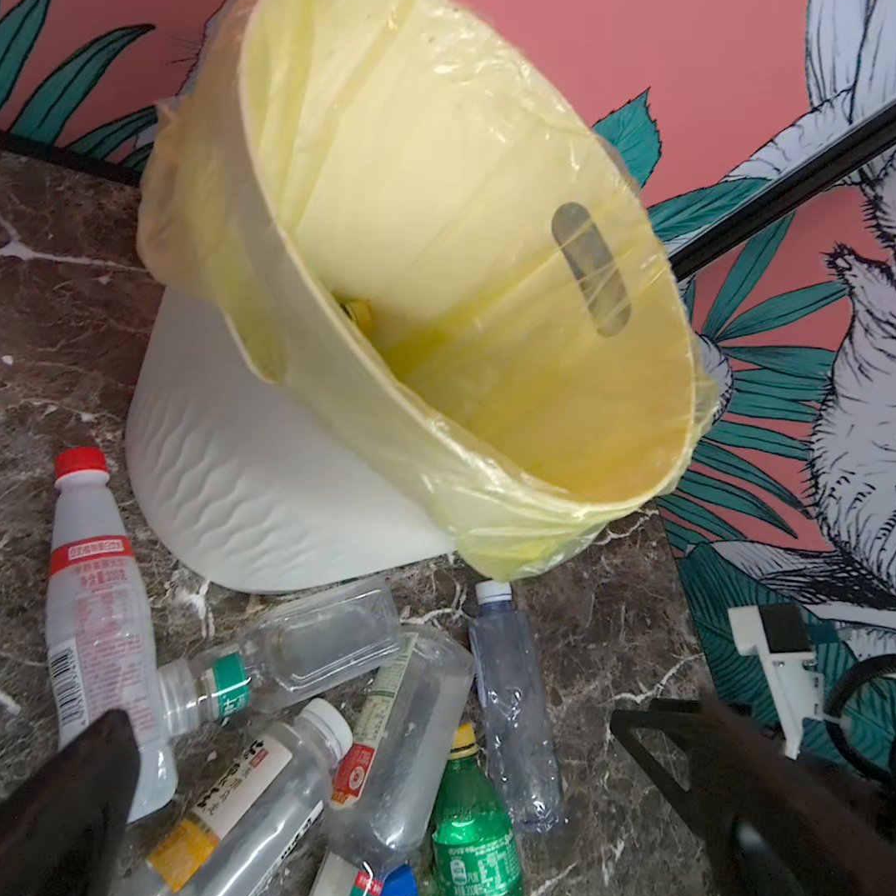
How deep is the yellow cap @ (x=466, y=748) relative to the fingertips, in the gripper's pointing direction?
~0.214 m
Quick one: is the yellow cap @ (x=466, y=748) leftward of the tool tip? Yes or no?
no
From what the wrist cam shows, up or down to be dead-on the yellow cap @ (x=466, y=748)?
down
